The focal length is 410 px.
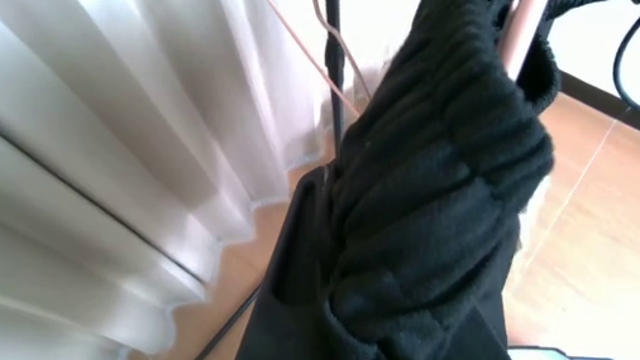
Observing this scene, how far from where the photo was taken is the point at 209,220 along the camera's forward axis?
4.165 feet

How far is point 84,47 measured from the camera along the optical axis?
25.89 inches

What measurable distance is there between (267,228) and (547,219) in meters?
0.972

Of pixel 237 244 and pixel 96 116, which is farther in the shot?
pixel 237 244

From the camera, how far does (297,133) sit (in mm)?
1449

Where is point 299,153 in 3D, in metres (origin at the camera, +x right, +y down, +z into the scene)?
(-0.082, -0.096, 1.557)

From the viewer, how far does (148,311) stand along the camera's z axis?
120.4 cm

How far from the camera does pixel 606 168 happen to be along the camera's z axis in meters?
1.480

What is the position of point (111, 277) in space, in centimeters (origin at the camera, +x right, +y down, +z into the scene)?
(-52.5, 24.6, 101.9)

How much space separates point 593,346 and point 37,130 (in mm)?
1468

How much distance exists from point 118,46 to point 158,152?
0.297 metres

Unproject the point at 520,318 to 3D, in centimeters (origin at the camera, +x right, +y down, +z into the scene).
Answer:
(61.3, 42.8, 124.6)

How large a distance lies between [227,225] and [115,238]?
1.540ft

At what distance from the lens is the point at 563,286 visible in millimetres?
1280

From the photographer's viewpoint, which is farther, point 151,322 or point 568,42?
point 568,42

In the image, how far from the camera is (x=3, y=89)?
59.0 centimetres

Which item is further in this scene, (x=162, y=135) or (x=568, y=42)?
(x=568, y=42)

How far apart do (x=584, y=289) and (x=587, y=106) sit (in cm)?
76.7

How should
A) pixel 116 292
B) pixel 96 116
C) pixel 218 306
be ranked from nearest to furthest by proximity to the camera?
pixel 96 116, pixel 116 292, pixel 218 306

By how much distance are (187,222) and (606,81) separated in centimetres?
157.2

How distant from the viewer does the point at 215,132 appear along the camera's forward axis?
3.718ft

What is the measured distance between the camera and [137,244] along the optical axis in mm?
953

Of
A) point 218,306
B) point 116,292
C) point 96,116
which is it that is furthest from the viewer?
point 218,306
